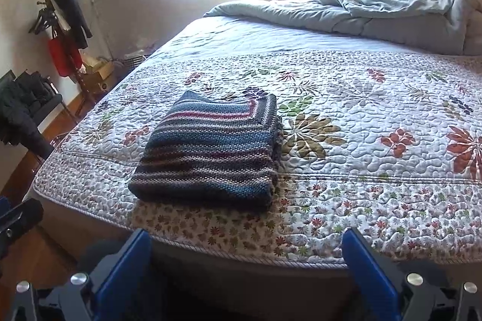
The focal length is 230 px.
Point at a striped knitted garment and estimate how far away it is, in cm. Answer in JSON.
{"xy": [208, 157], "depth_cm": 36.7}
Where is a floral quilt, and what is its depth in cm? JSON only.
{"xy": [416, 154], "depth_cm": 36.0}
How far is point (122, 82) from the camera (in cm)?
91.1
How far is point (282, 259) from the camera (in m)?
0.305
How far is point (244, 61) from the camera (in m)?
0.826
